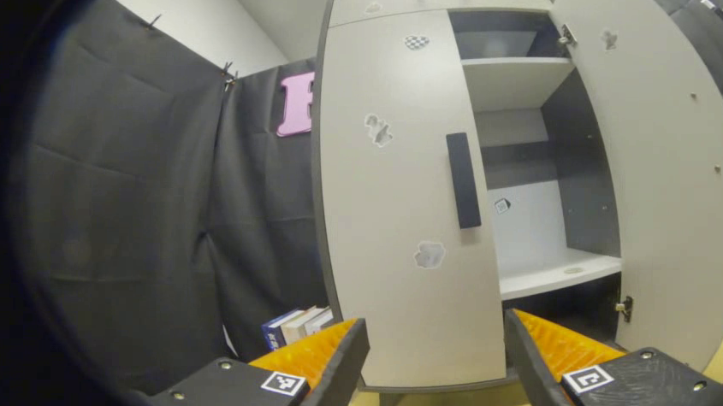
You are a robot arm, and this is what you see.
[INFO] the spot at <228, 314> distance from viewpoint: 38.4 inches
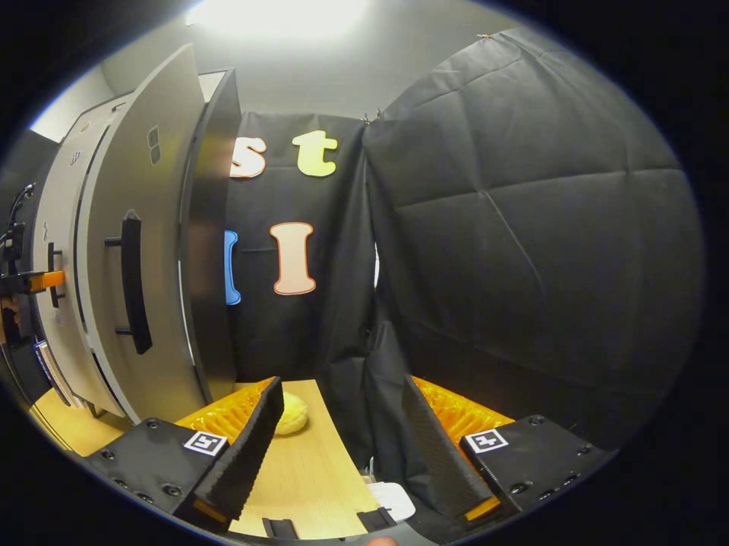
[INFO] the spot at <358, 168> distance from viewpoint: 43.2 inches
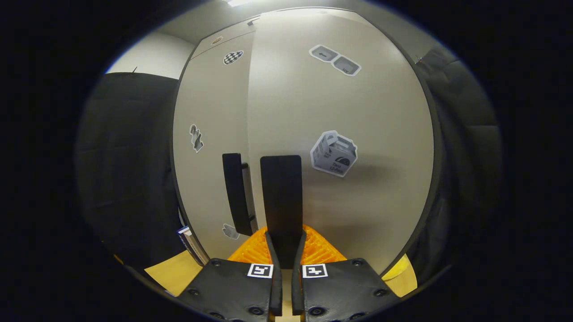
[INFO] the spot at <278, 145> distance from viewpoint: 6.2 inches
